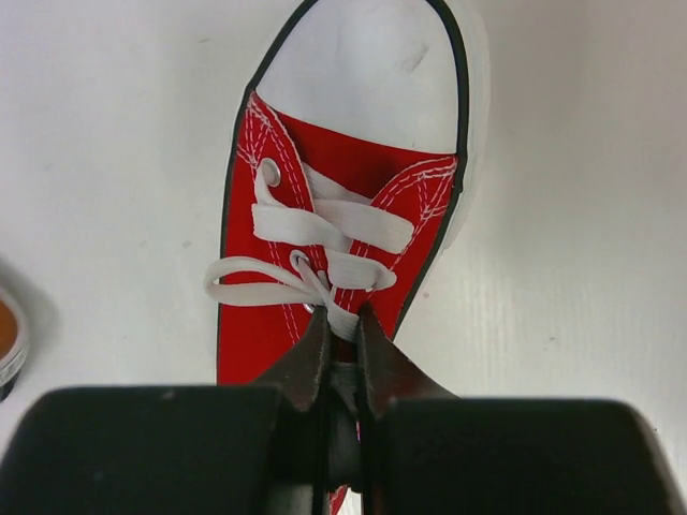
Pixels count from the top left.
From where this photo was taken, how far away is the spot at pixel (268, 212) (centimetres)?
13.9 cm
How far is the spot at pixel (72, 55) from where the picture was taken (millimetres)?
220 mm
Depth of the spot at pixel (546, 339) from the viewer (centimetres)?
25.5 cm
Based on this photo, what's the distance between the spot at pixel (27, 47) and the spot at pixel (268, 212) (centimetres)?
19.2 cm
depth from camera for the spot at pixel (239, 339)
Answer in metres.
0.178 m
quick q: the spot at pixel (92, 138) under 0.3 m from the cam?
yes
